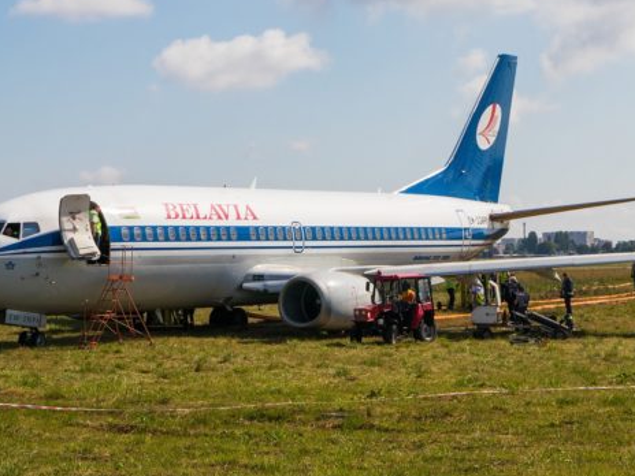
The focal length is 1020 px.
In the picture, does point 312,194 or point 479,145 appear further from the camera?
point 479,145

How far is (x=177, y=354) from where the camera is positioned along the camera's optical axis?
981 inches

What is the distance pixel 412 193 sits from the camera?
3982cm

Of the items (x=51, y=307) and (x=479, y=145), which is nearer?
(x=51, y=307)

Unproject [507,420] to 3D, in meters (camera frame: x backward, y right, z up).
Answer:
(-14.83, 2.79, -2.69)

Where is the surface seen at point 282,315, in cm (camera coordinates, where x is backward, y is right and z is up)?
(-2913, -100, -222)

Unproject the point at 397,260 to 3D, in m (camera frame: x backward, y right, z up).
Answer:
(-36.04, 2.85, -0.80)

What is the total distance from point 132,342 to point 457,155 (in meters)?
18.3

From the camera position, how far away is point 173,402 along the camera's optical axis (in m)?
17.1

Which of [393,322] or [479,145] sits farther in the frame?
[479,145]

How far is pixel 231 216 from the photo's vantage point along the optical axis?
30006 mm

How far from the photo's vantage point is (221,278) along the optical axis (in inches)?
1171

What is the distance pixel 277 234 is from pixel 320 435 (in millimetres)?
17547

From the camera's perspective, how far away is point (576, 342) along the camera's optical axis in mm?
26457

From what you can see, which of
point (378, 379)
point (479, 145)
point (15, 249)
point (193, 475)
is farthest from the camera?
point (479, 145)

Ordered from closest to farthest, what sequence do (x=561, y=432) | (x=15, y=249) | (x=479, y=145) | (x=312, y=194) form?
1. (x=561, y=432)
2. (x=15, y=249)
3. (x=312, y=194)
4. (x=479, y=145)

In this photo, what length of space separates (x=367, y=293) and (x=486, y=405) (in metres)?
12.7

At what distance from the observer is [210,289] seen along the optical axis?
29.8 meters

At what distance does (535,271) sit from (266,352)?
959 centimetres

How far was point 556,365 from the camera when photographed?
2127 cm

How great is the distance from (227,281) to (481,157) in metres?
15.6

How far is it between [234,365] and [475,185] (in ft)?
70.0

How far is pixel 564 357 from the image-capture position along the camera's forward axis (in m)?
22.9
